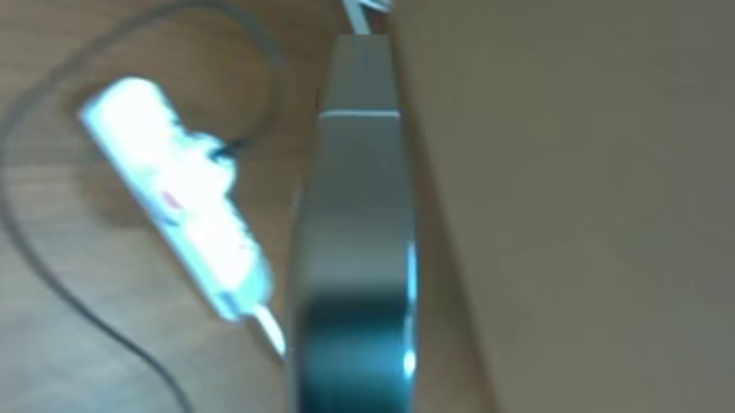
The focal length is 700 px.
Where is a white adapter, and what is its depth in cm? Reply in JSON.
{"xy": [177, 175], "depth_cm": 49.9}
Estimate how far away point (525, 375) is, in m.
1.001
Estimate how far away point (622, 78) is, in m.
0.871
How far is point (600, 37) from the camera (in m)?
0.876
